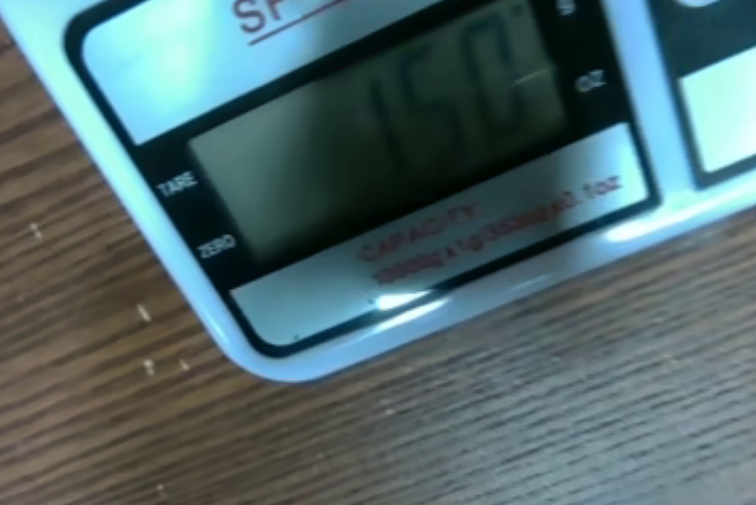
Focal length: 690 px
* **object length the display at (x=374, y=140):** 5.1 centimetres
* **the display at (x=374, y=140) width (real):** 2.1 centimetres
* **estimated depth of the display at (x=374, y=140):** 9.8 centimetres
